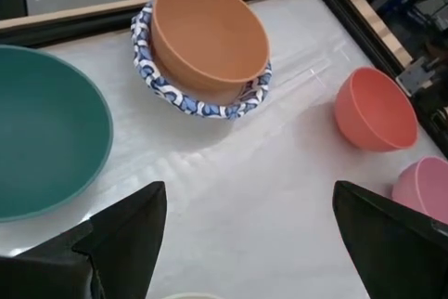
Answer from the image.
Query: pointing line of jaws within 0.9 in of the blue-patterned white bowl at (253, 94)
Result: no
Query: Work out how far the gripper fingertips are from the teal bowl at (19, 123). (Unit: inches) Roughly is fine.
Result: roughly 11 in
Query: Forward distance along the gripper's axis, fingertips to the blue-patterned white bowl at (253, 94)? (Unit: inches) Roughly is fine.
Result: roughly 11 in
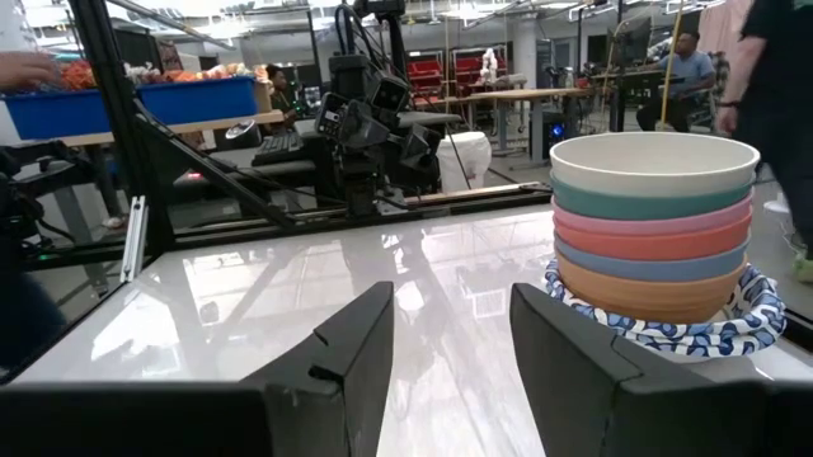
Query: Work out how far the gripper fingertips are from the blue-patterned white bowl at (738, 335). (Unit: inches) Roughly is fine.
Result: roughly 12 in
Query: Forward distance along the gripper's axis, fingertips to the teal bowl at (591, 203)? (Unit: inches) Roughly is fine.
Result: roughly 8 in
